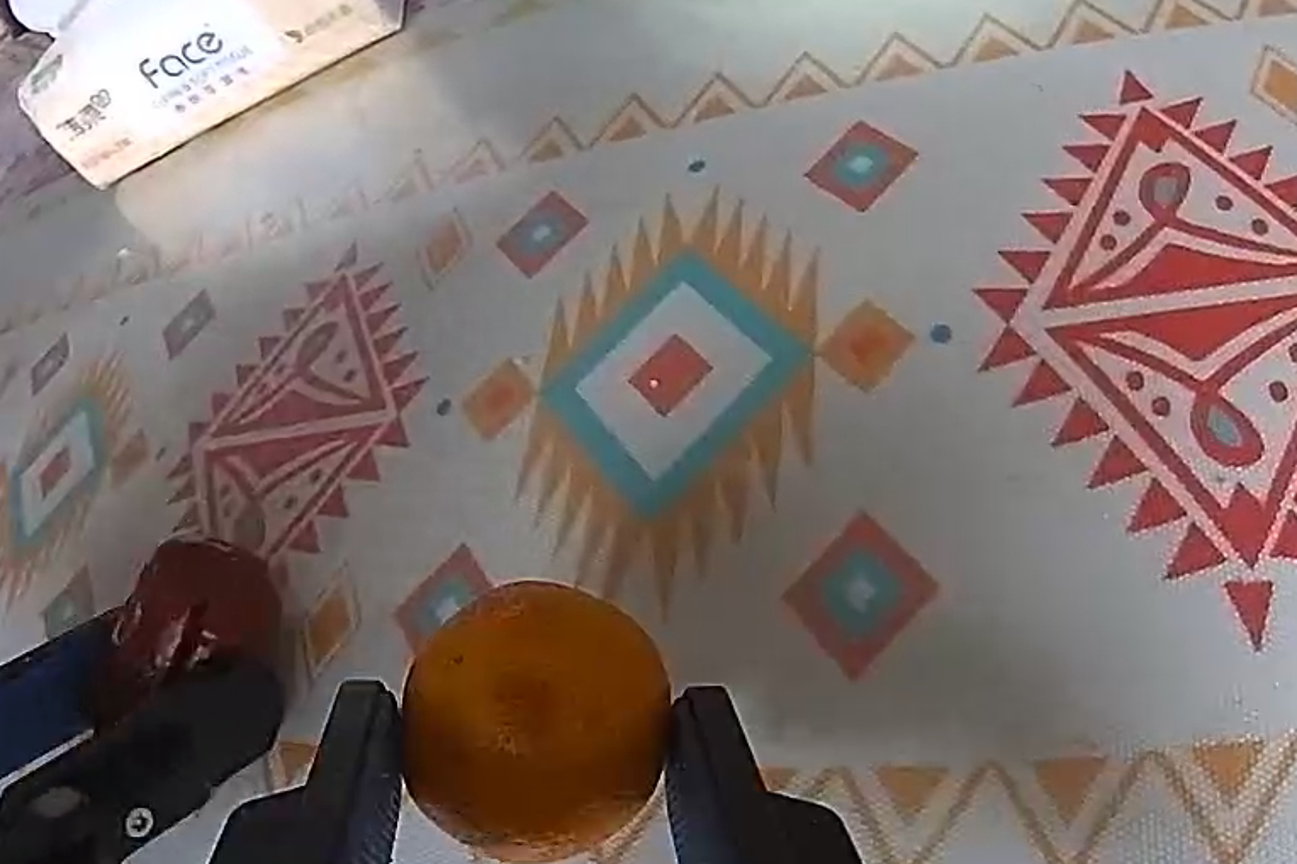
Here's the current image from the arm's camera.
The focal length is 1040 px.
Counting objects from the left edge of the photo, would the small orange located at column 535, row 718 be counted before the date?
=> no
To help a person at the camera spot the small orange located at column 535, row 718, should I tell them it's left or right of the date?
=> right
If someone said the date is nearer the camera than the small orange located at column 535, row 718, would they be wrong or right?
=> wrong
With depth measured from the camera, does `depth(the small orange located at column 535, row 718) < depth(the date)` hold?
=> yes
